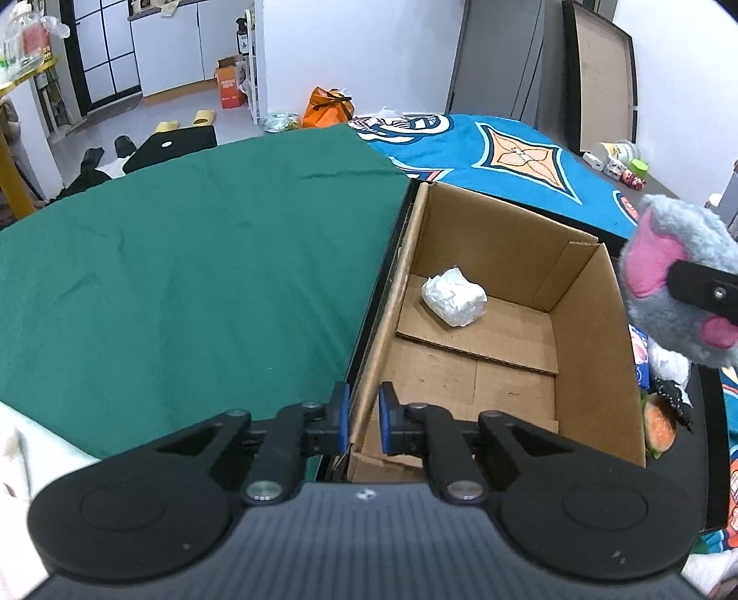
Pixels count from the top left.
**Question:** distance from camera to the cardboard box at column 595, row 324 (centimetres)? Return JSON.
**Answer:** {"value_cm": 20.7}

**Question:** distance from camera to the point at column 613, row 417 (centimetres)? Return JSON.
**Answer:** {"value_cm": 15.6}

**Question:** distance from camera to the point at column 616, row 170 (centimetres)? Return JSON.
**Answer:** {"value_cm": 58.8}

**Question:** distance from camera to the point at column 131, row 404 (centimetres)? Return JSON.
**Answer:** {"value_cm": 22.8}

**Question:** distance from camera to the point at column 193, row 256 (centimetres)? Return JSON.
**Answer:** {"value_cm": 33.1}

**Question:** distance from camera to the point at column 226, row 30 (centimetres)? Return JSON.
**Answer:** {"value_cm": 163.9}

